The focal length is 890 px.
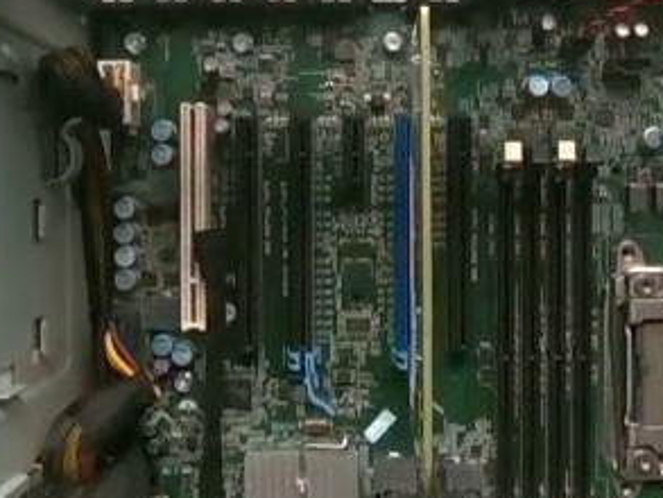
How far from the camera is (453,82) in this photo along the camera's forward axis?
0.346 meters

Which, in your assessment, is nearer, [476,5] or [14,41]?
[14,41]

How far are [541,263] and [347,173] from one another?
0.084 meters

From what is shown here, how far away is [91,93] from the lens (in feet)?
0.930

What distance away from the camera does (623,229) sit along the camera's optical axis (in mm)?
347

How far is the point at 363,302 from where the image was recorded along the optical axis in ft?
1.150

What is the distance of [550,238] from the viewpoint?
0.346 meters

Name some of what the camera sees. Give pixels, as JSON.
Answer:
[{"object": "ram", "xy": [426, 252]}]

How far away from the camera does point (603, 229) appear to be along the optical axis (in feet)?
1.140

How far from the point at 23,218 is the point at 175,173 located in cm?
7.4

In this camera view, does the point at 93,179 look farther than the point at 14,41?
Yes

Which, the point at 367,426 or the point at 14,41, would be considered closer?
the point at 14,41

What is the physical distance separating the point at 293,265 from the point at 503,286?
0.082m

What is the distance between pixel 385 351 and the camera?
13.83 inches

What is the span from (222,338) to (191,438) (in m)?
0.041

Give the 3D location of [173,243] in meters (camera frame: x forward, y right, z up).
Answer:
(0.350, -0.061, 0.002)

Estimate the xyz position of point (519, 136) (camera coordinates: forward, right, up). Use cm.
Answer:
(34.3, 7.3, 4.4)

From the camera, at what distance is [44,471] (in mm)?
286
